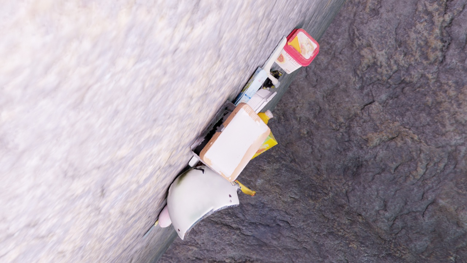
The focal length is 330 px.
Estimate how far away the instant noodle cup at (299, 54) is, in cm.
117.4
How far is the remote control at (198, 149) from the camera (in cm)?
102.3
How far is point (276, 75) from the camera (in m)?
1.248
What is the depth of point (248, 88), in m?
1.004
